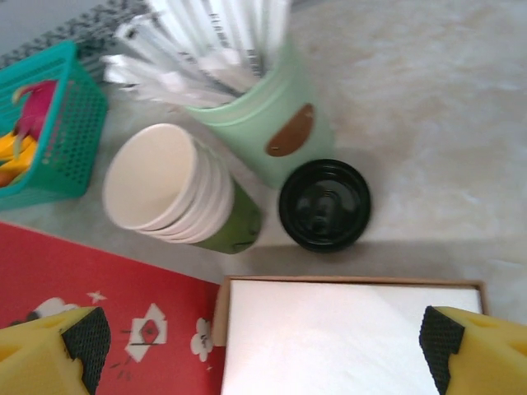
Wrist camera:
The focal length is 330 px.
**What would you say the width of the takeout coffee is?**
about 9 centimetres

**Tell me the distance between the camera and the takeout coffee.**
about 32 centimetres

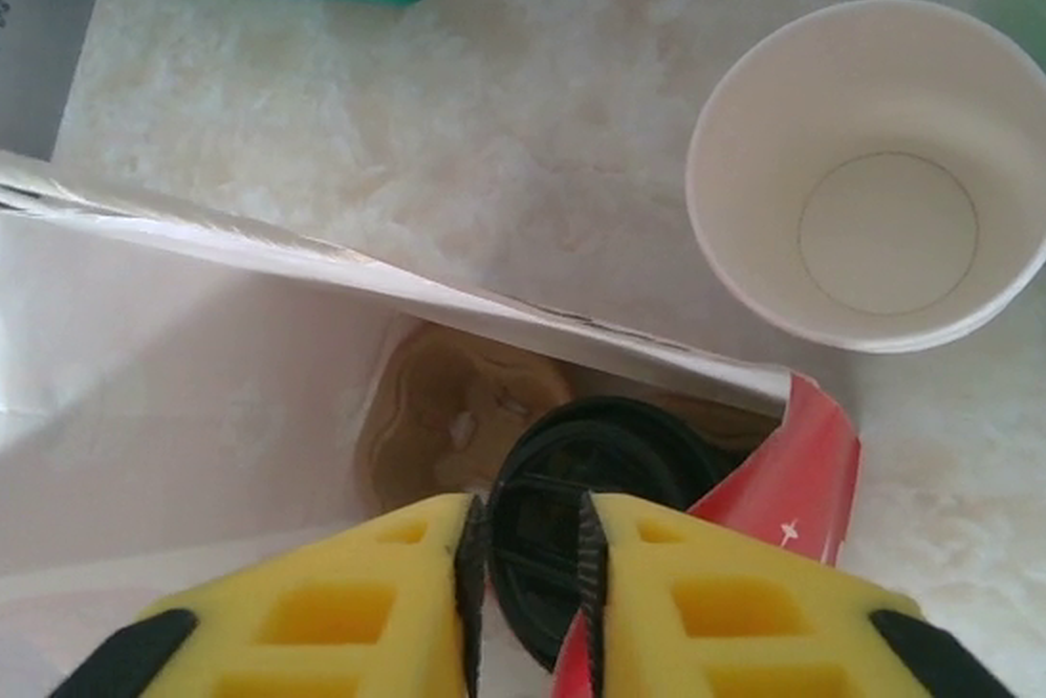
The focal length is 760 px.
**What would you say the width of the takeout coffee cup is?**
about 9 centimetres

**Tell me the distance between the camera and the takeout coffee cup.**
about 28 centimetres

